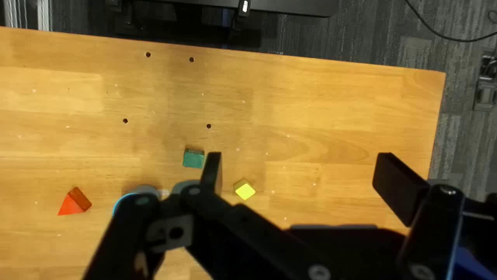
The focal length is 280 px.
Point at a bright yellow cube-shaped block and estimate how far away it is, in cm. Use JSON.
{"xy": [244, 189], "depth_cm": 56.9}
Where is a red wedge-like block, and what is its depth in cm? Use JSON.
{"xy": [76, 203], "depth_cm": 52.0}
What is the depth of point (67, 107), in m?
0.521
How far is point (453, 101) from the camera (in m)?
1.513
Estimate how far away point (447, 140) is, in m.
1.546
